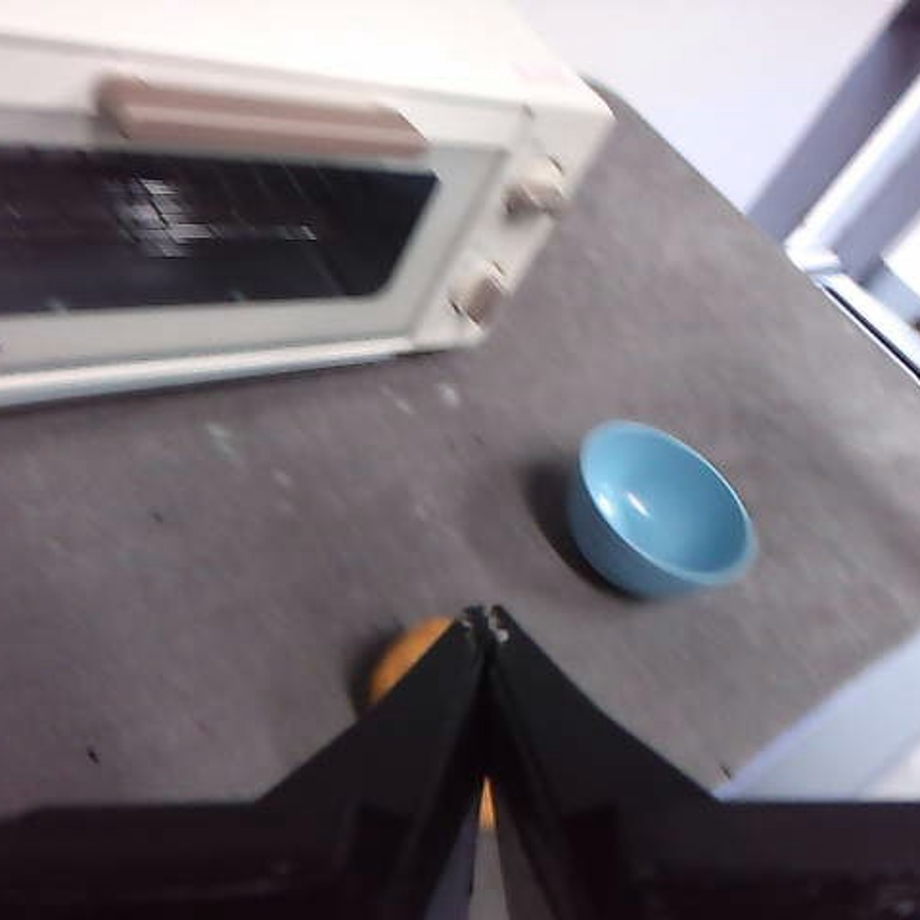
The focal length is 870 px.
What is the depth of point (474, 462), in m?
0.555
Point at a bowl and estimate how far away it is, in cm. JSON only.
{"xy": [658, 522], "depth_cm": 57.1}
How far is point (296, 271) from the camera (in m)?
0.456
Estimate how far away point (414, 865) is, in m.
0.076
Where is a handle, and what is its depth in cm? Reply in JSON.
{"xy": [148, 114], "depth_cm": 30.5}
